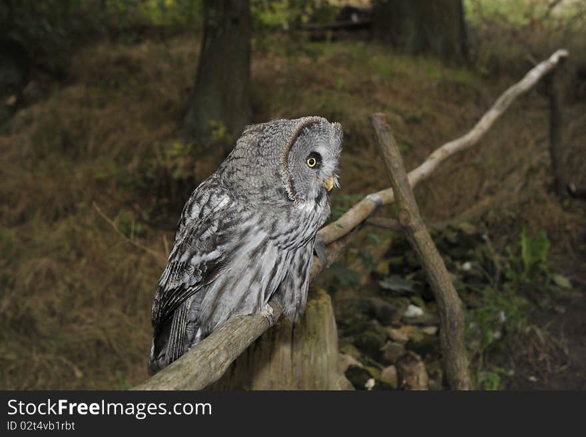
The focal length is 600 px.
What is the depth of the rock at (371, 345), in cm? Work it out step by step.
Endpoints: (354, 343), (384, 343)
Actual span ≈ 16.6 cm
Span in the image = 384 - 354 = 30 px
Distance from the camera = focal length · actual span / span in the image = 600 · 16.6 / 30 = 332.0 cm
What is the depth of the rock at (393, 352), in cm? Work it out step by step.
Endpoints: (385, 359), (400, 343)
Actual span ≈ 12.1 cm
Span in the image = √((400 - 385)² + (359 - 343)²) = 22 px
Distance from the camera = focal length · actual span / span in the image = 600 · 12.1 / 22 = 330.0 cm
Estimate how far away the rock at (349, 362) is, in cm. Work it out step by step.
Endpoints: (339, 364), (362, 364)
Actual span ≈ 11.6 cm
Span in the image = 362 - 339 = 23 px
Distance from the camera = focal length · actual span / span in the image = 600 · 11.6 / 23 = 302.6 cm
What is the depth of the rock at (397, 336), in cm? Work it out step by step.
Endpoints: (386, 332), (409, 338)
Actual span ≈ 13.2 cm
Span in the image = √((409 - 386)² + (338 - 332)²) = 24 px
Distance from the camera = focal length · actual span / span in the image = 600 · 13.2 / 24 = 330.0 cm
